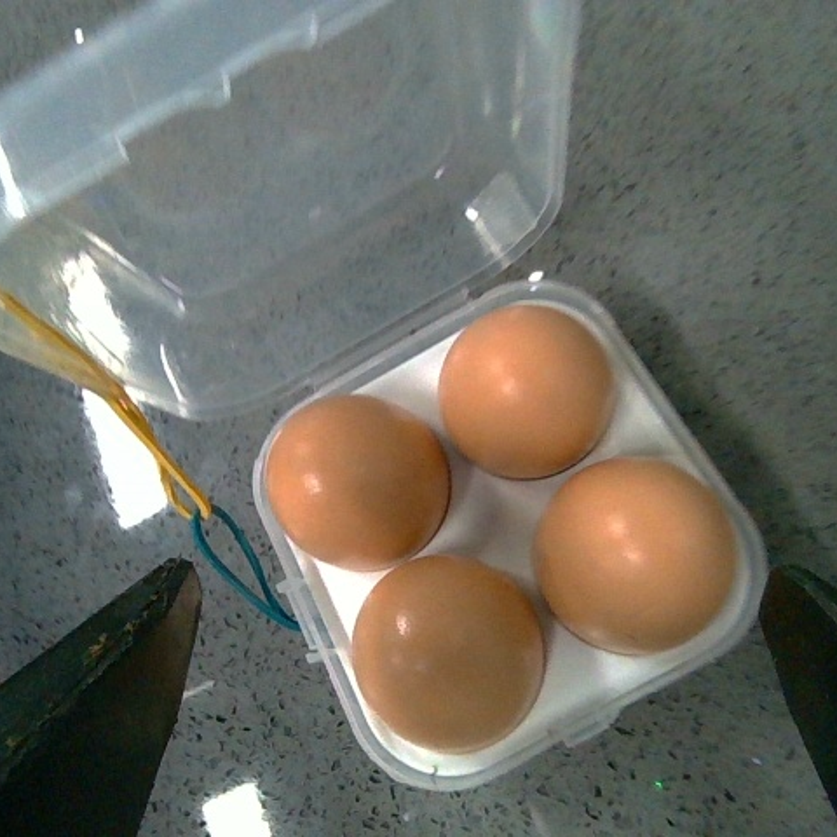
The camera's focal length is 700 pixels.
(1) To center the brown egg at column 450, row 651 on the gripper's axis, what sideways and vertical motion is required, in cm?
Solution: left: 0.1; down: 3.5
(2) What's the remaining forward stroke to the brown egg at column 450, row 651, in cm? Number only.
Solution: 1.9
